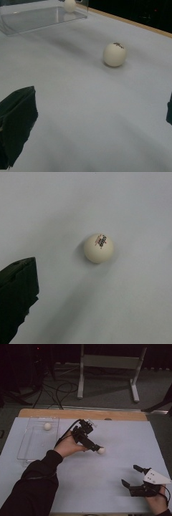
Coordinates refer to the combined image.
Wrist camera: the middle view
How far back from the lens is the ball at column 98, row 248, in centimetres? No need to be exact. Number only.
19

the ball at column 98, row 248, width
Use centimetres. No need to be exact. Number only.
4

